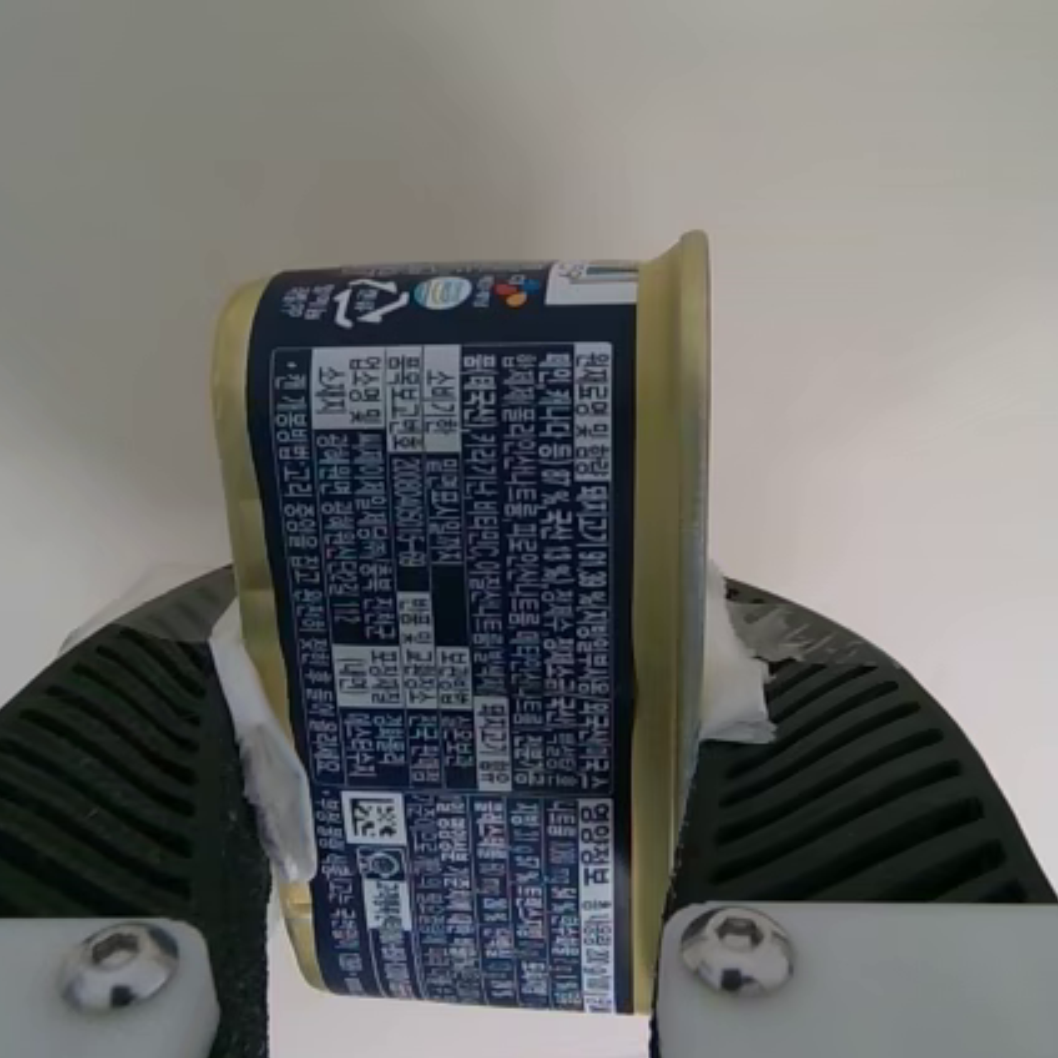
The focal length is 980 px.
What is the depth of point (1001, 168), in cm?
19.3
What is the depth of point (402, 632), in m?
0.096
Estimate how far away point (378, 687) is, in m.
0.098
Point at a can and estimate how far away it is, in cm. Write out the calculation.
Pixel: (467, 442)
Opposite edges: (243, 622), (699, 622)
Span in the image = 699 - 243 = 456 px
True span: about 4.5 cm
Distance from the camera = focal length * true span / span in the image = 980 * 4.5 / 456 = 9.7 cm
